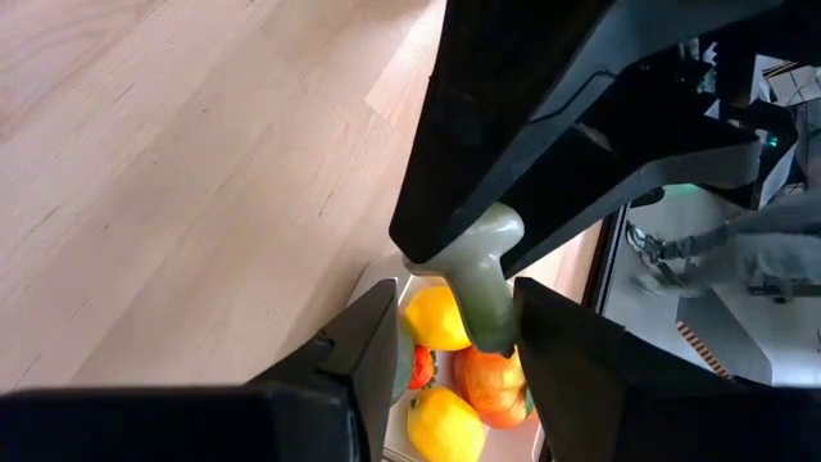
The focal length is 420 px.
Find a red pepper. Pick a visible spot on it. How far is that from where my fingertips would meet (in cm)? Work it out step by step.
Where the fingertips would meet: pixel (448, 302), depth ≈ 10.9 cm
Red pepper: pixel (423, 358), depth ≈ 30.5 cm
Ahead = object depth - fingertip depth = 30.5 - 10.9 = 19.6 cm
Right of the fingertips ≈ 0.1 cm
Down from the fingertips ≈ 7.5 cm
Straight-line distance = √(ahead² + right² + down²) = √(19.6² + 0.1² + 7.5²) = 21.0 cm
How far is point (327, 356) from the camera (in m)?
0.067
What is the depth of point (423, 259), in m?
0.087
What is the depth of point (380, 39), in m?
0.377
